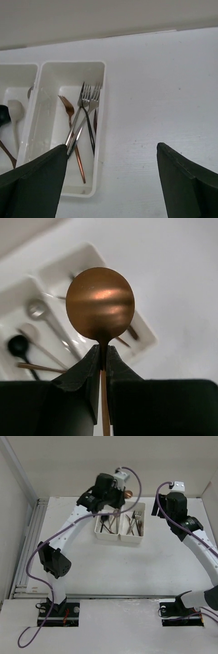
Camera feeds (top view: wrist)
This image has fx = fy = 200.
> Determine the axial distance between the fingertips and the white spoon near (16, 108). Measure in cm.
23.4 cm
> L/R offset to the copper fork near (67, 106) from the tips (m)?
left 0.115 m
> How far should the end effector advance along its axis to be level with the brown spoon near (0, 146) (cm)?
17.1 cm
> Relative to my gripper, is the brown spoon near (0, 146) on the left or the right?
left
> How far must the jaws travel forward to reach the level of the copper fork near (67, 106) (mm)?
253 mm
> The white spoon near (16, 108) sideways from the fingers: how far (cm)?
left 22.8 cm
